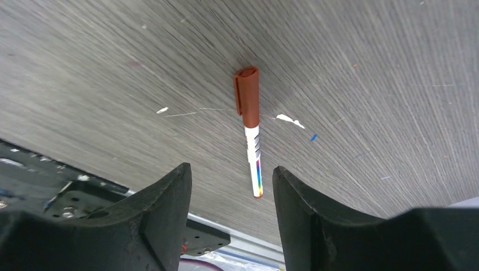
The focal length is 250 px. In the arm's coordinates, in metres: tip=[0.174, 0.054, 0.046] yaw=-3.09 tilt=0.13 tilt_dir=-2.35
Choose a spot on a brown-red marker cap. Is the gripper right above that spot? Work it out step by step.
Brown-red marker cap: at (247, 76)
Going straight down, the gripper lands at: (227, 126)
Error right in the picture ≈ 0.011 m
Error up in the picture ≈ 0.045 m
Picture right, in the arm's axes = (cos(yaw), sin(yaw)) = (cos(-3.09), sin(-3.09)) = (-0.999, -0.052)
Picture up, in the arm's axes = (-sin(yaw), cos(yaw)) = (0.052, -0.999)
Move = error right * picture right + error up * picture up = 0.011 * (-0.999, -0.052) + 0.045 * (0.052, -0.999) = (-0.009, -0.046) m
Goal = tip + move = (0.174, 0.054) + (-0.009, -0.046) = (0.165, 0.008) m
Distance to move = sqrt((-0.009)^2 + (-0.046)^2) = 0.047 m
Lined up (within 0.02 m)? 0.047 >= 0.02, so no
